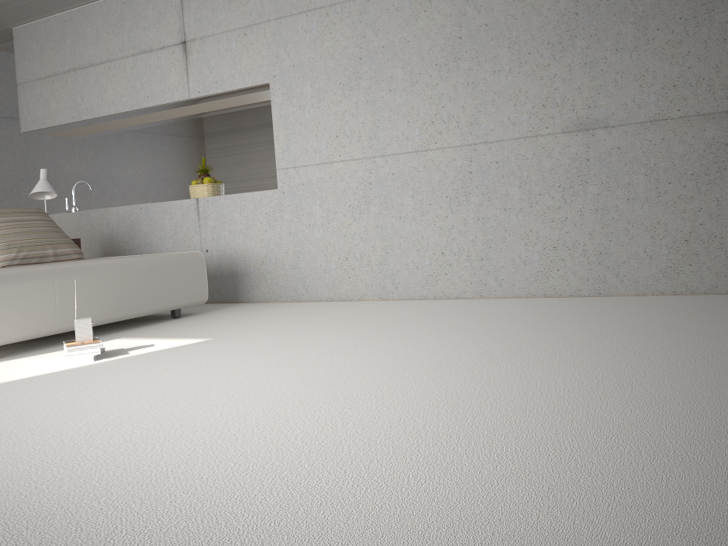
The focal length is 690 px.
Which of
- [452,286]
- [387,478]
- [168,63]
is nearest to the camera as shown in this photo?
[387,478]

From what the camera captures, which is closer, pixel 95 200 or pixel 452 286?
pixel 452 286

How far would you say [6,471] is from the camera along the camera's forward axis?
6.79 feet

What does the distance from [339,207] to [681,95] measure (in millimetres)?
2749

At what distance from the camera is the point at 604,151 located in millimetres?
4743

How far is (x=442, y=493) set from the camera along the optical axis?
1.64 meters

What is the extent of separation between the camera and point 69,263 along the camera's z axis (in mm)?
5226

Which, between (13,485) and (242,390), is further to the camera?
(242,390)

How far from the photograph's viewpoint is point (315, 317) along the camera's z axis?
16.3ft

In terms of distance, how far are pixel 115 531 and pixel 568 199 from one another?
403 cm

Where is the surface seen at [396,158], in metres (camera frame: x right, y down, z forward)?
(0.26, -0.93, 5.51)

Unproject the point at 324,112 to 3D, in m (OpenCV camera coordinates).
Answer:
(-0.34, -1.37, 5.78)

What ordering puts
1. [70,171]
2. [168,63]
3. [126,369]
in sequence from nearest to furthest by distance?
[126,369] < [168,63] < [70,171]

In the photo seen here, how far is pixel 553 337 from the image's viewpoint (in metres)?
3.46

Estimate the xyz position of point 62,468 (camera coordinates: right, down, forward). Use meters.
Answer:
(-0.88, 0.57, 2.05)

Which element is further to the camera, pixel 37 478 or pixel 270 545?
pixel 37 478

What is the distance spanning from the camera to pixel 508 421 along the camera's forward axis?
215cm

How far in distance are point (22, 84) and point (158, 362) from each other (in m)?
5.45

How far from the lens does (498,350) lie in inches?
128

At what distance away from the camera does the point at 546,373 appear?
273 cm

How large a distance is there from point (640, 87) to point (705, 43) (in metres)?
0.47

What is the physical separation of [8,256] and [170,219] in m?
1.60

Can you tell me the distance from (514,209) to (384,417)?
10.3 ft
